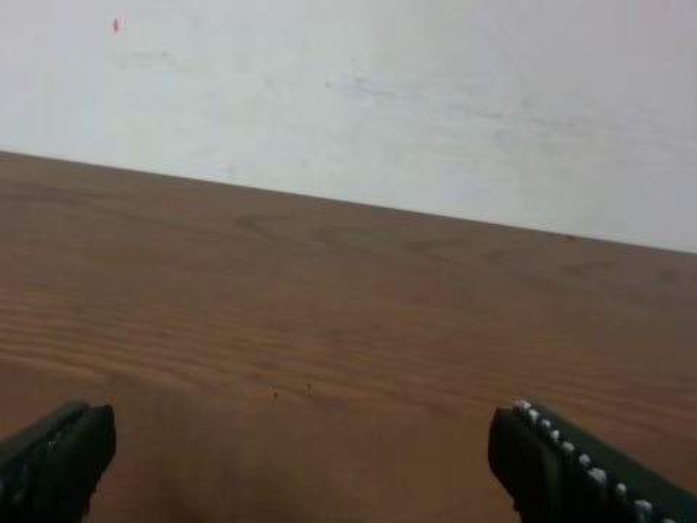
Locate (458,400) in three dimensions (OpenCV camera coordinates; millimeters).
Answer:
(79, 101, 353)

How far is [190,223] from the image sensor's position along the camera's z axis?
0.481 meters

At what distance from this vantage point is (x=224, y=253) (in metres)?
0.448

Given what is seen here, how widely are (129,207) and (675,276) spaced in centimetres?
66.7

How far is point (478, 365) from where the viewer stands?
39.3 cm

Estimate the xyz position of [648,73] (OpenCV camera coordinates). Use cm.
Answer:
(33.8, -21.4, 56.4)

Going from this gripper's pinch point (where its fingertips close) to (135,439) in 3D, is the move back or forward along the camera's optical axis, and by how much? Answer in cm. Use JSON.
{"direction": "forward", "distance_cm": 16.8}

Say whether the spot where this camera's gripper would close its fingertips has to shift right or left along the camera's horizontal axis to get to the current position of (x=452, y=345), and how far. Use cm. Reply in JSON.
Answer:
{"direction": "right", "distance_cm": 9.6}

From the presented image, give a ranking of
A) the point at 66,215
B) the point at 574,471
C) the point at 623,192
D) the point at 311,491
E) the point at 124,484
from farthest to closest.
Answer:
the point at 623,192 > the point at 66,215 > the point at 311,491 > the point at 124,484 > the point at 574,471

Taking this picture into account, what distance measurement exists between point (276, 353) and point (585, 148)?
47.0 centimetres

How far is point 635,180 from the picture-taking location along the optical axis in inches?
24.82

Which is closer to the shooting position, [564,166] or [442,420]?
[442,420]

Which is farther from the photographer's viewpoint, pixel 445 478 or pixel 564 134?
pixel 564 134

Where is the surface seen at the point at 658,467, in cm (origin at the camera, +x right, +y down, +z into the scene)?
(21.3, 14.2, 34.4)

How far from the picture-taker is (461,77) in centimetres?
53.8

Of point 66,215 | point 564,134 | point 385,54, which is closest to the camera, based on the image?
point 66,215

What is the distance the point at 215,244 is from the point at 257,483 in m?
0.256

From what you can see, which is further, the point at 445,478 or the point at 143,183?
the point at 143,183

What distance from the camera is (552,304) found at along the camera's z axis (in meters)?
0.503

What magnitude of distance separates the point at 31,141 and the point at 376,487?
530 mm

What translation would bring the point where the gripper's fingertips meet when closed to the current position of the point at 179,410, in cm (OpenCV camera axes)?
(-9.6, 5.9, 19.2)

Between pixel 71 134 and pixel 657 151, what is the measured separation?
70.5 centimetres

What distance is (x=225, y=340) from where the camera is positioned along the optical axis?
349 millimetres

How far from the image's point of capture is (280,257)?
0.464m

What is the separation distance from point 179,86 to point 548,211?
48.0 cm

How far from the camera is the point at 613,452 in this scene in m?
0.077

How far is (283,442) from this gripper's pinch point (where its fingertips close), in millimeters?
208
